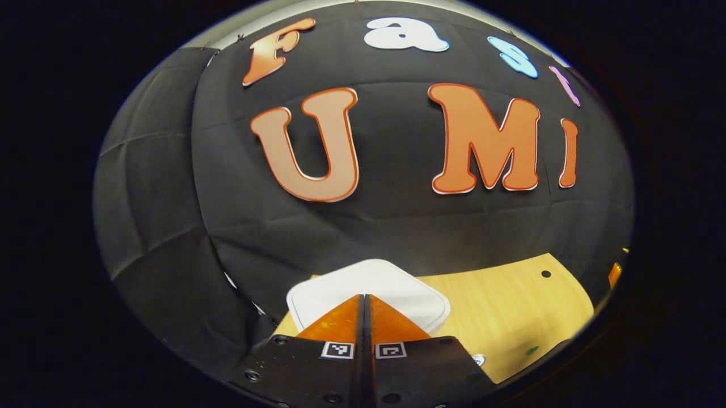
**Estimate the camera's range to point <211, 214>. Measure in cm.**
~48.2 centimeters

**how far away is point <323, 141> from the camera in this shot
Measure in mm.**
~390 millimeters

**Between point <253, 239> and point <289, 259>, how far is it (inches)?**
~6.3 inches

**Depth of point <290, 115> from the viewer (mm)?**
~379 millimeters

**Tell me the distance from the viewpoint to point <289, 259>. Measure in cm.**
~62.6 centimeters

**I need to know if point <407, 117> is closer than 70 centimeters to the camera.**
yes

